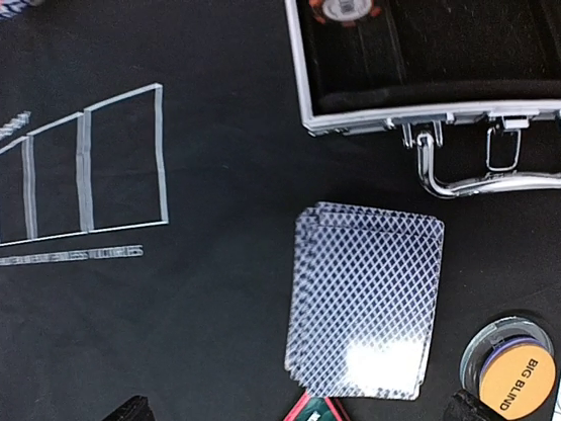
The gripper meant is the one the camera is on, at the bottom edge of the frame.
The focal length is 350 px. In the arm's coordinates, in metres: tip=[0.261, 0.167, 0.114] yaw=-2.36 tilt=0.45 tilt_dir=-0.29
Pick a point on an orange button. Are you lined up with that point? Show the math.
Orange button: at (519, 380)
Going straight down, the gripper lands at: (332, 338)
Offset right in the image ≈ 0.107 m
Offset up in the image ≈ -0.031 m
Image right, in the arm's axes = (cos(yaw), sin(yaw)) = (cos(-2.36), sin(-2.36)) = (-0.710, -0.704)
Image up, in the arm's axes = (-sin(yaw), cos(yaw)) = (0.704, -0.710)
Move = offset right * image right + offset up * image up = 0.107 * (-0.710, -0.704) + (-0.031) * (0.704, -0.710) = (-0.098, -0.053) m
Goal = tip + move = (0.261, 0.167) + (-0.098, -0.053) = (0.163, 0.114) m
Distance to move = sqrt((-0.098)^2 + (-0.053)^2) = 0.111 m
Lined up (within 0.02 m)? 0.111 >= 0.02, so no
